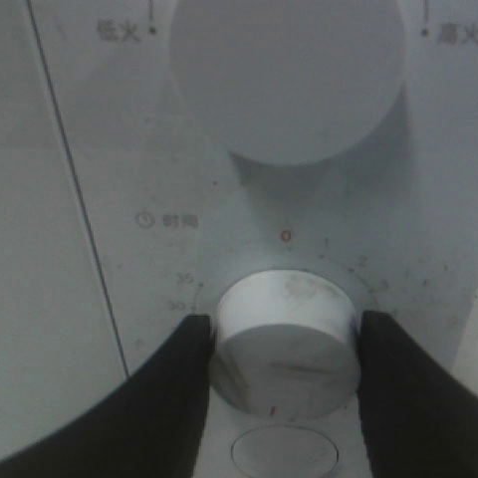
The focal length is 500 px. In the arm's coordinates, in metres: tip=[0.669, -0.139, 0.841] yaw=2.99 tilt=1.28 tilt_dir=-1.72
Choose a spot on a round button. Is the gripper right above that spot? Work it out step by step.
Round button: at (285, 457)
Going straight down, the gripper lands at: (283, 348)
Offset right in the picture ≈ 0.003 m
Offset up in the picture ≈ 0.008 m, after correcting for the viewing angle (in raw pixels, the point is below the landing spot)
Picture right, in the arm's axes = (cos(yaw), sin(yaw)) = (cos(2.99), sin(2.99)) = (-0.989, 0.151)
Picture up, in the arm's axes = (-sin(yaw), cos(yaw)) = (-0.151, -0.989)
Move = offset right × picture right + offset up × picture up = 0.003 × (-0.989, 0.151) + 0.008 × (-0.151, -0.989) = (-0.004, -0.007) m
Target = tip + move = (0.669, -0.139) + (-0.004, -0.007) = (0.665, -0.146) m
Length of the move = √((-0.004)² + (-0.007)²) = 0.008 m
Lined up (within 0.02 m)? 0.008 < 0.02, so yes
